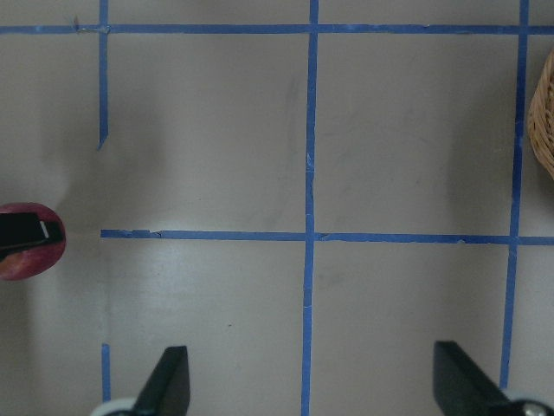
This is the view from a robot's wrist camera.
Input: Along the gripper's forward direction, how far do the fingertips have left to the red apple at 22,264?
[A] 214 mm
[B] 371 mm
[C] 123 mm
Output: [A]
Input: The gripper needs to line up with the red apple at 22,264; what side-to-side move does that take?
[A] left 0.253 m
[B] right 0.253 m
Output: [A]
